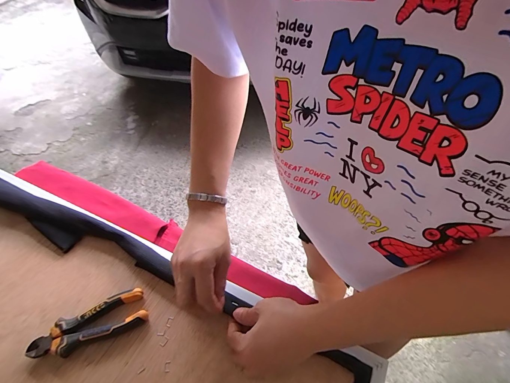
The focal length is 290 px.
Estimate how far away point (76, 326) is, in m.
0.38
